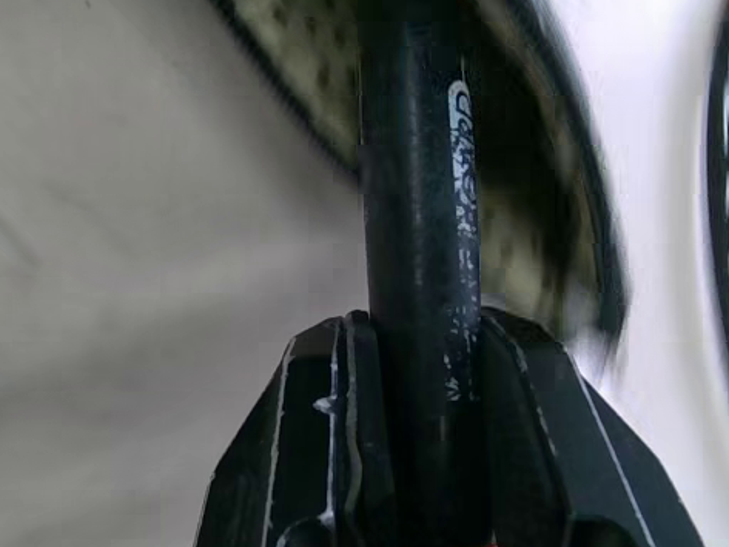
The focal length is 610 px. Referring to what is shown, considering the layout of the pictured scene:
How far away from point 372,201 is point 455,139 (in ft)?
0.052

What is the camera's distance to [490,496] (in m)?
0.080

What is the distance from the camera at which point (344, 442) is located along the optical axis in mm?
64

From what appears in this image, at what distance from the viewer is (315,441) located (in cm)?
6.4

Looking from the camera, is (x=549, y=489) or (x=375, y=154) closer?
(x=549, y=489)

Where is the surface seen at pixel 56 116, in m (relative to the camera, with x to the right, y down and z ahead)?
(-0.062, -0.032, 0.120)

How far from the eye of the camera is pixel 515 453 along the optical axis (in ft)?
0.228

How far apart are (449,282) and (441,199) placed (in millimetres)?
13

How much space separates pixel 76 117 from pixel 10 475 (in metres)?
0.072

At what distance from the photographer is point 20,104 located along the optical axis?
0.117m

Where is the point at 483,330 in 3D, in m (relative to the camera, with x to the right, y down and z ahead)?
(0.017, 0.008, 0.087)

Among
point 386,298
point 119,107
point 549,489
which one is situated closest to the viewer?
point 549,489

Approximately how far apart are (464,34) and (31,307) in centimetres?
9.6

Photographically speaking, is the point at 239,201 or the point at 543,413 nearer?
the point at 543,413

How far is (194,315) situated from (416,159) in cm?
6.8

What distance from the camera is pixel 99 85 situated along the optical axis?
123 mm

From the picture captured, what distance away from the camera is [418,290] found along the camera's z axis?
0.087 m

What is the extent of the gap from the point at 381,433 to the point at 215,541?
0.066 ft

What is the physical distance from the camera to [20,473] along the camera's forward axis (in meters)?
0.115

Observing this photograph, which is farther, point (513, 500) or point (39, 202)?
point (39, 202)

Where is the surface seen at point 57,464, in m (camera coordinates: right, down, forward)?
(-0.061, 0.038, 0.118)

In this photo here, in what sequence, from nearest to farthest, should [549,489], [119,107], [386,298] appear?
[549,489] < [386,298] < [119,107]

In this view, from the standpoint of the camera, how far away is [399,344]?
0.086 m
